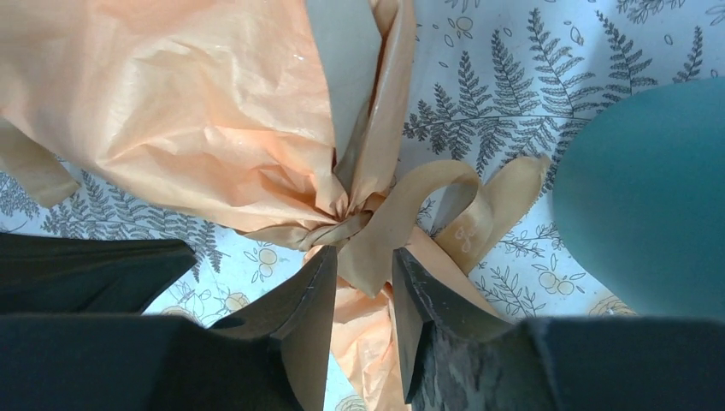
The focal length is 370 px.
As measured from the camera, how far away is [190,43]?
0.14m

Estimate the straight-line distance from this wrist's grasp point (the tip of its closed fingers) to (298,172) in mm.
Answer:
46

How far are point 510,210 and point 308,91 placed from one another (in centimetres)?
12.2

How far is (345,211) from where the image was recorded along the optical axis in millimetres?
164

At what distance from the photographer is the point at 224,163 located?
0.17 m

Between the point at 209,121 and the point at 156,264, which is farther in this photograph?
the point at 156,264

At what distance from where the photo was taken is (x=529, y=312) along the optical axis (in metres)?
0.21

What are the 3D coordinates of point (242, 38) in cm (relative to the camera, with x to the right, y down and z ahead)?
(-4.5, -6.2, 13.2)

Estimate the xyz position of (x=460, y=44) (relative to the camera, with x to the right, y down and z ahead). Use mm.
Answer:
(49, -86, 192)

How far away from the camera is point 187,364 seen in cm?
3.5

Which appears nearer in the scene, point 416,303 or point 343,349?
point 416,303

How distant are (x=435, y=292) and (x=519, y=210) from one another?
121 millimetres

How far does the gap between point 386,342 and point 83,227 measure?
0.24 metres

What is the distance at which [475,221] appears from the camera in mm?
191

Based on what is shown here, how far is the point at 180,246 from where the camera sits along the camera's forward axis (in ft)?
0.65

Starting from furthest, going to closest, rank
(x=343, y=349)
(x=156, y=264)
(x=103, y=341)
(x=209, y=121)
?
(x=343, y=349)
(x=156, y=264)
(x=209, y=121)
(x=103, y=341)

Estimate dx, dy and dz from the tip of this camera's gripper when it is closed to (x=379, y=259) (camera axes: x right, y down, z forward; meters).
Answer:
(0.007, 0.004, 0.018)

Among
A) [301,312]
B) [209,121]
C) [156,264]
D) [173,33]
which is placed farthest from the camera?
[156,264]

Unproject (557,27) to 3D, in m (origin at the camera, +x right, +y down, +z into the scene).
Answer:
(0.095, -0.090, 0.181)

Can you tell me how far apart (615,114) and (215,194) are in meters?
0.18

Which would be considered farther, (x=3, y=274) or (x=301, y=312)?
(x=3, y=274)

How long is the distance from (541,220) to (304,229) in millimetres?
126

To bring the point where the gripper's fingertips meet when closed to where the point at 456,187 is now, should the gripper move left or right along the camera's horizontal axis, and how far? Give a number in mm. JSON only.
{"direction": "right", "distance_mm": 51}

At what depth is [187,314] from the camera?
0.27m

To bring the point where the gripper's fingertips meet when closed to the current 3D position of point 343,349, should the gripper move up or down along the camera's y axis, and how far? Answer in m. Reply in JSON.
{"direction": "down", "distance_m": 0.059}

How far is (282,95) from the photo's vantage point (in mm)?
140
